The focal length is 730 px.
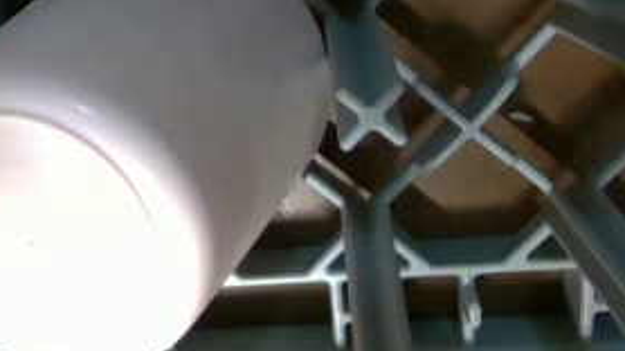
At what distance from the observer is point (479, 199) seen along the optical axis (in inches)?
8.64

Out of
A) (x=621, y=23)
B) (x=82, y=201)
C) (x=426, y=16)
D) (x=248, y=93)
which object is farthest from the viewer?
(x=426, y=16)

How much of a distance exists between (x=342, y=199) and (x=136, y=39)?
105 mm

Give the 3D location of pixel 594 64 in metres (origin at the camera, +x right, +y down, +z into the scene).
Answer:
(0.073, -0.029, 0.206)

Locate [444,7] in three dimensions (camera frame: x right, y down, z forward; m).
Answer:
(0.034, -0.044, 0.200)

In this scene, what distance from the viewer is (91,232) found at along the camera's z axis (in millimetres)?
104

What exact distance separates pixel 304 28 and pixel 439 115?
59mm

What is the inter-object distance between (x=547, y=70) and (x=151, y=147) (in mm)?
137

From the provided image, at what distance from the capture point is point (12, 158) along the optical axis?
10.1cm

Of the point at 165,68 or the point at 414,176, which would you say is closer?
the point at 165,68

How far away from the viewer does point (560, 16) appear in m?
0.179

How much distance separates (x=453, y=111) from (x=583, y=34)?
0.115ft

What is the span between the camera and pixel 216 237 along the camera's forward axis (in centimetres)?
10.9

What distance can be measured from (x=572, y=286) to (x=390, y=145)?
0.066 meters

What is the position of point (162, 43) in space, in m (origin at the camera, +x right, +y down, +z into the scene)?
(-0.024, -0.021, 0.114)

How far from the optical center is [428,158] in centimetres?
19.7

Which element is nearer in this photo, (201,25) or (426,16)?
(201,25)

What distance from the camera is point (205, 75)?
116 millimetres

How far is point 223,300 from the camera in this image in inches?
9.06

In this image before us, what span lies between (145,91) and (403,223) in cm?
13.0

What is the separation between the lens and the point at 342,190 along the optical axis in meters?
0.210

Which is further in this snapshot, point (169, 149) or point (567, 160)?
point (567, 160)

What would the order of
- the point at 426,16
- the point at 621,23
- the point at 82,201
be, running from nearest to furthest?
the point at 82,201, the point at 621,23, the point at 426,16
